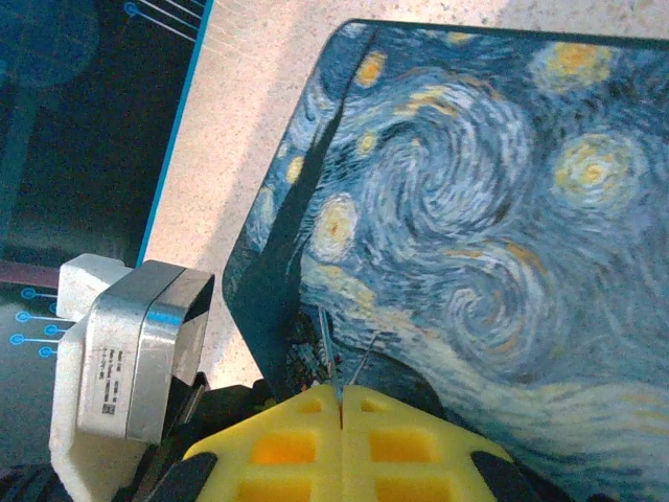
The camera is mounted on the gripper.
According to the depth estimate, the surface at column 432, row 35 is 11 centimetres from the camera.
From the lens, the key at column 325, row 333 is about 13 centimetres away.
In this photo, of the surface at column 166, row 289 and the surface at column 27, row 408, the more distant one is the surface at column 27, row 408.
